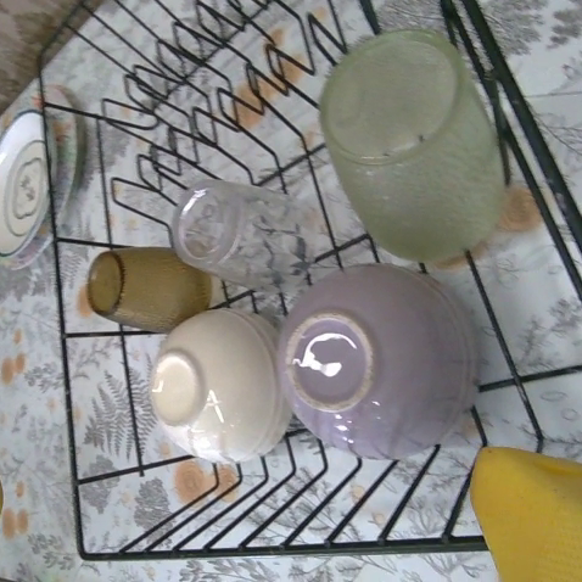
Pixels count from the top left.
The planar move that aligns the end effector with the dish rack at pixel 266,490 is 2.8 cm to the right and 22.2 cm down.
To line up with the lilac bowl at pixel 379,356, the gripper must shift right.
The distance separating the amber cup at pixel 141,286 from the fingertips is 26.7 cm.
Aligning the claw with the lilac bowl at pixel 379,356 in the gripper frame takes 7.1 cm to the right and 5.2 cm down.
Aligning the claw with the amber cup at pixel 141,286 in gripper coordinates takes 6.4 cm to the left and 7.3 cm down.
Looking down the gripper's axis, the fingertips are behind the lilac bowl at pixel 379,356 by 12.3 cm.
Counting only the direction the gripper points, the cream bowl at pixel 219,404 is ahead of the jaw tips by 17.5 cm.
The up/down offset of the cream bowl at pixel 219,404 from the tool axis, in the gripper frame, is 12.2 cm down.
